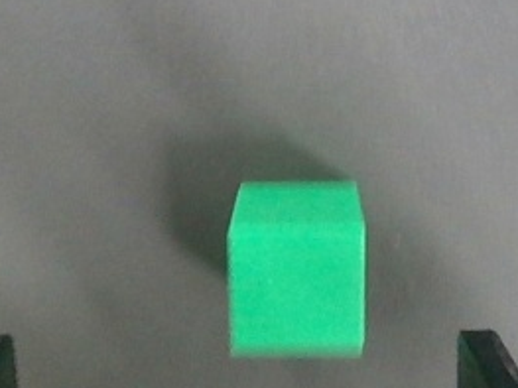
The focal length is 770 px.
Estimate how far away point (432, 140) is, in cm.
22.0
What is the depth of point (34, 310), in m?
0.230
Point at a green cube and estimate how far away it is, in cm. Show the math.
Pixel: (296, 233)
Endpoints: (229, 268), (363, 268)
Size in pixels = 363 - 229 = 134 px
Physical size ≈ 3.3 cm
Depth = focal length · physical size / size in pixels = 770 · 3.3 / 134 = 19.0 cm
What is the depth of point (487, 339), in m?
0.142
